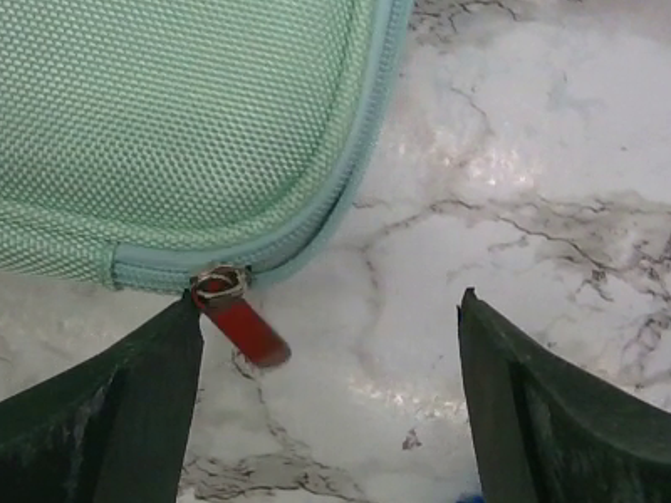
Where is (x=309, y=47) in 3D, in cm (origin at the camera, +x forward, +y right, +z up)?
(13.7, -0.5, 4.3)

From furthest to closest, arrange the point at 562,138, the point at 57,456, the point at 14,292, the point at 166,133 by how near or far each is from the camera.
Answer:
1. the point at 562,138
2. the point at 14,292
3. the point at 166,133
4. the point at 57,456

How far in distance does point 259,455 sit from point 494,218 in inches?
4.79

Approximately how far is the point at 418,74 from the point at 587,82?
6.6cm

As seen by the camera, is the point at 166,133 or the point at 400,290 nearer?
the point at 166,133

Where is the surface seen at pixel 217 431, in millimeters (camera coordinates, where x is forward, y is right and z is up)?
(238, -42, -64)

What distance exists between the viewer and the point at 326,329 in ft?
0.785

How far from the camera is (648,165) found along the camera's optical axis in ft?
0.818

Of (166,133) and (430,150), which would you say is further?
(430,150)

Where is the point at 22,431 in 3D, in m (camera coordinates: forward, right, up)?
(0.082, -0.038, -0.022)

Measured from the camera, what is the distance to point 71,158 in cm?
13.7

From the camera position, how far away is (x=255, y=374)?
23.8cm

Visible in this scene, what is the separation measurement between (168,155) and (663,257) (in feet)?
0.665

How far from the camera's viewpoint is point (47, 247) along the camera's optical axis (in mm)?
142

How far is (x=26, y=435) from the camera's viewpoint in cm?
8.1

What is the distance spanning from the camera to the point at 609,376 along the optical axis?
0.256 meters

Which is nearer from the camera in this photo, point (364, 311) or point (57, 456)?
point (57, 456)

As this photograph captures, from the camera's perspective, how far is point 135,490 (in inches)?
4.23

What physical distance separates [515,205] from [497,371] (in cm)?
14.0

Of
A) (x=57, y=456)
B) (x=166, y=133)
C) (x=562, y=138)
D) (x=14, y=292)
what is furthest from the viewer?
(x=562, y=138)

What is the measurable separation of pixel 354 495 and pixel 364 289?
0.078 meters

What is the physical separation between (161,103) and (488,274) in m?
0.149

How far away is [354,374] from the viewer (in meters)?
0.242
